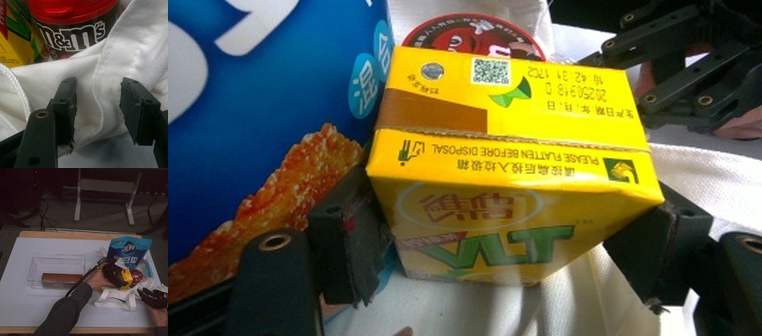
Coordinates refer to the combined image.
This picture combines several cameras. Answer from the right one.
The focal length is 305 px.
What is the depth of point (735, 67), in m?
0.136
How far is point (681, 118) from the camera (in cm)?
14.8
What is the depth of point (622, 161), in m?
0.064
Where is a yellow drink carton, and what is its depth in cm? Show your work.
Location: (507, 164)
Edges: (371, 156), (655, 172)
Apparent size = √((655 - 371)² + (172 - 156)²) = 284 px
Real size ≈ 5.9 cm
Depth = focal length · real size / apparent size = 305 · 5.9 / 284 = 6.3 cm
